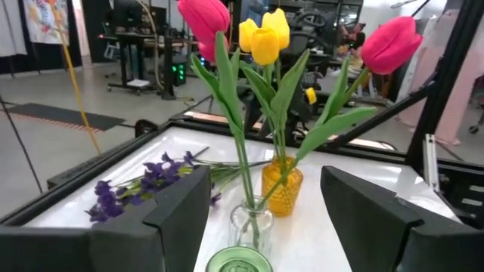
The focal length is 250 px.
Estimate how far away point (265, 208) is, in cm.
31.7
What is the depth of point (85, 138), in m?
2.66
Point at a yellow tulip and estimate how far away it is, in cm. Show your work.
Position in the image: (265, 48)
Edges: (265, 29), (265, 64)
Apparent span = 64 - 29 = 35 px
Physical span: about 3.9 cm
Depth = focal length * physical span / apparent span = 250 * 3.9 / 35 = 27.9 cm
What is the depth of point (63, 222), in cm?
38.3
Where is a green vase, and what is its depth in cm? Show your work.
Position in the image: (236, 259)
Edges: (210, 259), (266, 259)
Apparent span = 266 - 210 = 56 px
Physical span: about 4.5 cm
Depth = focal length * physical span / apparent span = 250 * 4.5 / 56 = 20.1 cm
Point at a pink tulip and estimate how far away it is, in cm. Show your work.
Position in the image: (390, 46)
Edges: (379, 28), (405, 61)
Apparent span = sqrt((405 - 379)^2 + (61 - 28)^2) = 42 px
Physical span: about 3.4 cm
Depth = focal length * physical span / apparent span = 250 * 3.4 / 42 = 20.2 cm
